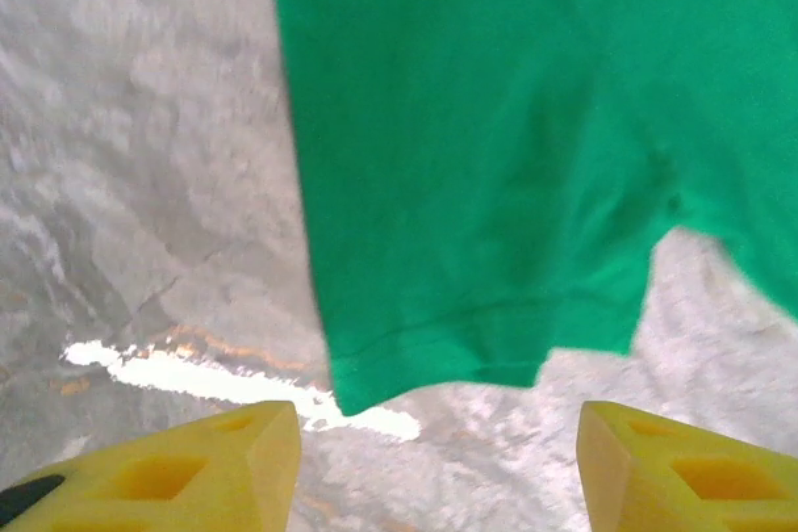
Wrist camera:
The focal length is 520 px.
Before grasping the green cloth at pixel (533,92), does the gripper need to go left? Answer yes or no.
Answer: No.
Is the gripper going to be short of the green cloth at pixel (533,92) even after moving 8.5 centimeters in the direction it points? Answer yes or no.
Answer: Yes.
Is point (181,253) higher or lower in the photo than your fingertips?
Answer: Higher.
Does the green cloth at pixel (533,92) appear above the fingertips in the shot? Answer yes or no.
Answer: Yes.
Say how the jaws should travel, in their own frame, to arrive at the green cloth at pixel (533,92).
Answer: 3.5 centimeters right, 3.7 centimeters up, 11.6 centimeters forward.
